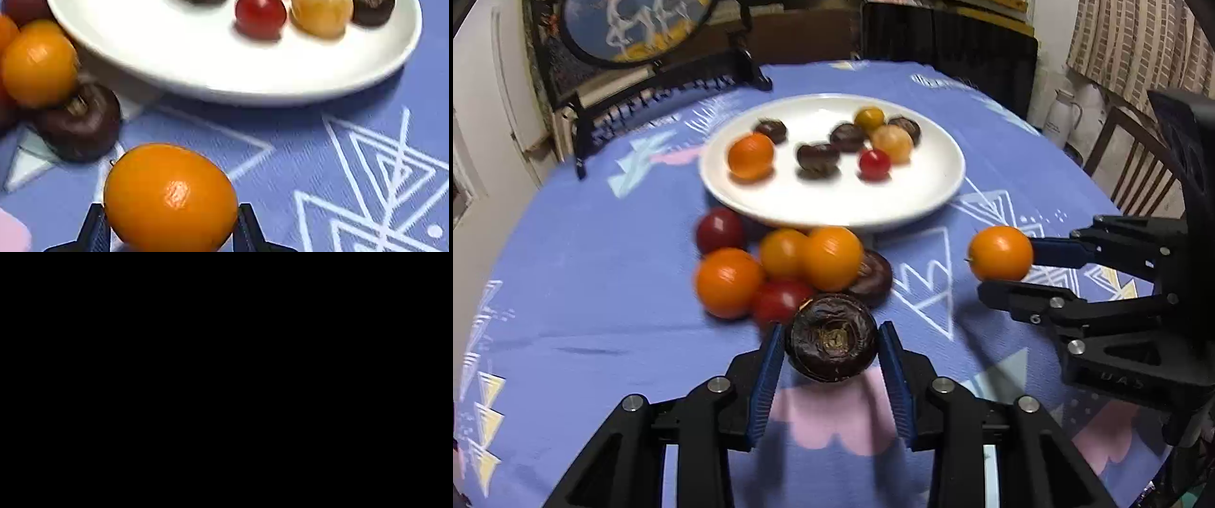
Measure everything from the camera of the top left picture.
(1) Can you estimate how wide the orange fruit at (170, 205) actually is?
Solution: About 4.0 centimetres
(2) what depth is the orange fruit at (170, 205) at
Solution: About 10.2 centimetres
